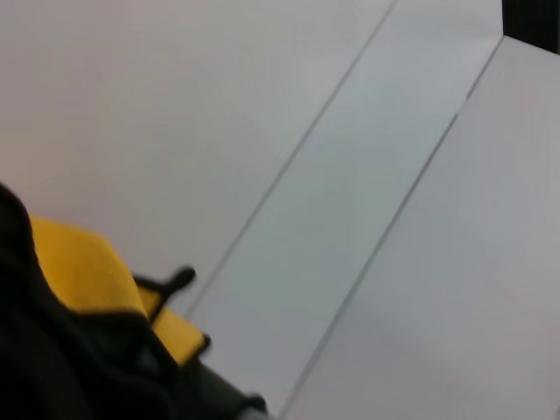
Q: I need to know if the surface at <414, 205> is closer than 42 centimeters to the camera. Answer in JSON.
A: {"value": false}
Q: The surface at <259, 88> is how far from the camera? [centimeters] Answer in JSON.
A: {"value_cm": 61.9}
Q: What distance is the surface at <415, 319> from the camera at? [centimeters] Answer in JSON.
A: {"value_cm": 95.4}
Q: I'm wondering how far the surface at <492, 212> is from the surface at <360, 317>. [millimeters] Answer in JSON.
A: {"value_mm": 326}
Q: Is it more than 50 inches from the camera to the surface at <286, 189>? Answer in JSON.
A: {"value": false}
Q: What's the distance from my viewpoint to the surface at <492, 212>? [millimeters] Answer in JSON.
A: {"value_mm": 1023}
